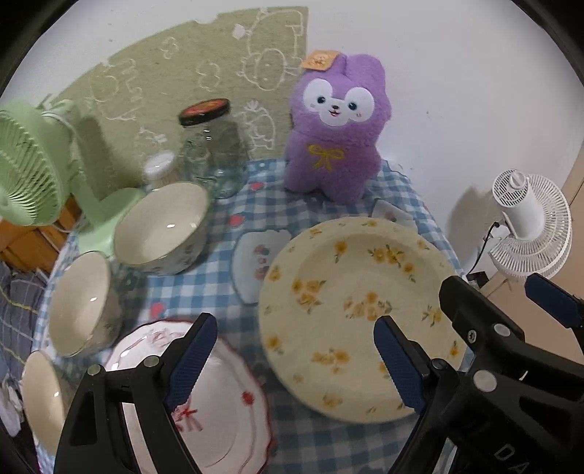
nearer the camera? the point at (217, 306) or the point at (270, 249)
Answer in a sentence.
In this photo, of the point at (217, 306) and the point at (270, 249), the one closer to the camera is the point at (217, 306).
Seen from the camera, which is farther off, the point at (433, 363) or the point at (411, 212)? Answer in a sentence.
As for the point at (433, 363) and the point at (411, 212), the farther away is the point at (411, 212).
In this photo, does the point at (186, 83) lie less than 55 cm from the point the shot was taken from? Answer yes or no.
yes
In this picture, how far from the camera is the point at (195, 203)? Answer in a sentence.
The range from the camera to the point at (195, 203) is 23.5 cm.
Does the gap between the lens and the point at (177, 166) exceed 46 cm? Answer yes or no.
no
